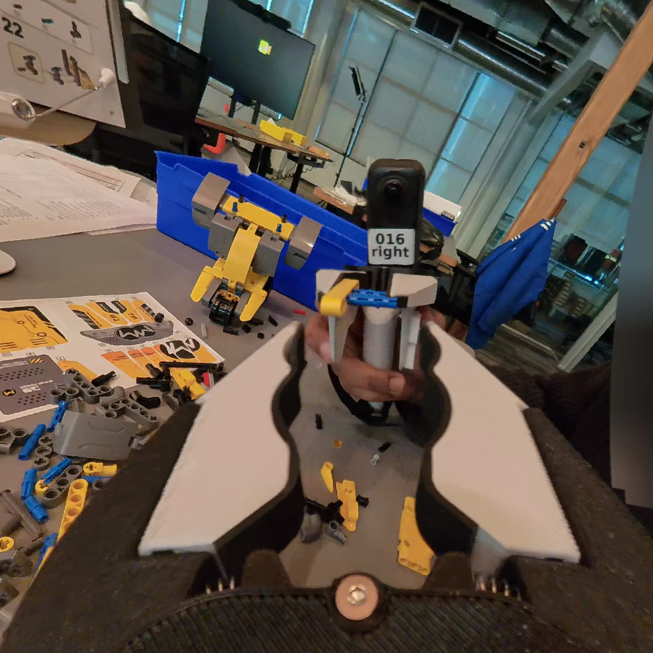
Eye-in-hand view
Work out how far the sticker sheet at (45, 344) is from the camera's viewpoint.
It's 29.7 centimetres away.
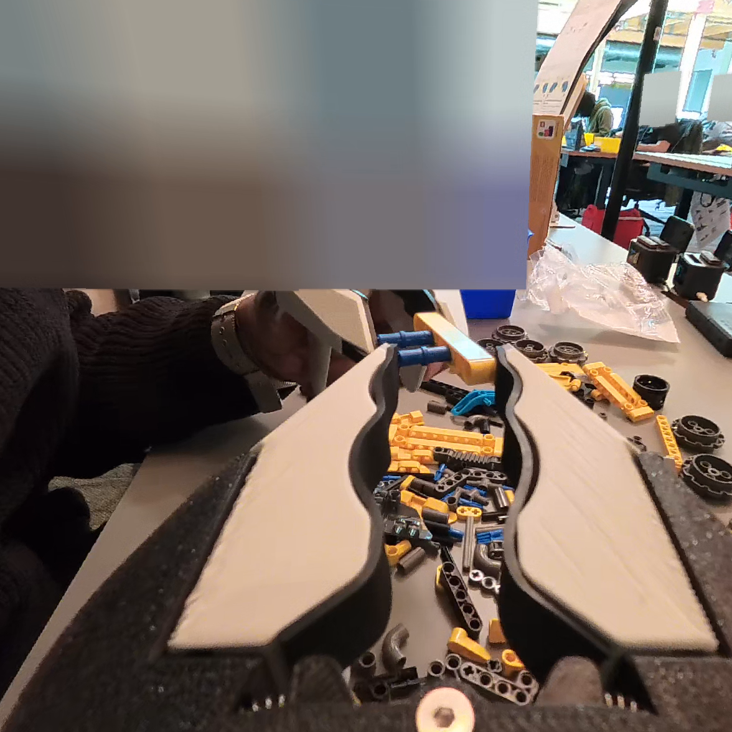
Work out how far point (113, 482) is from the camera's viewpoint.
It's 120.3 centimetres away.
